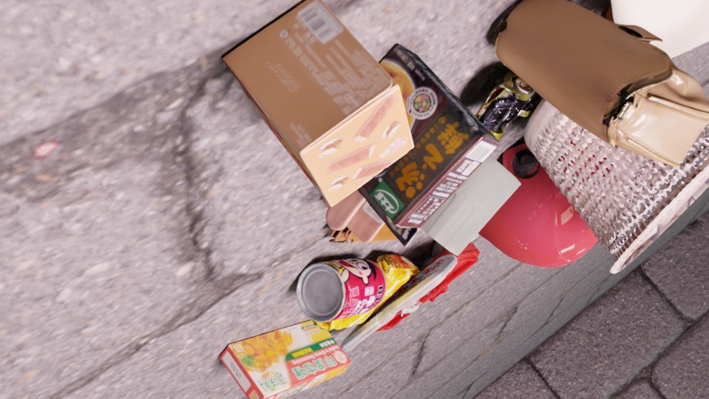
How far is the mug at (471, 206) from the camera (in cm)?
81.0
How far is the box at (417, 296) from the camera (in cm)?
105.1
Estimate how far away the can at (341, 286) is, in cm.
85.7
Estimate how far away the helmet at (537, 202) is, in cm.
102.9
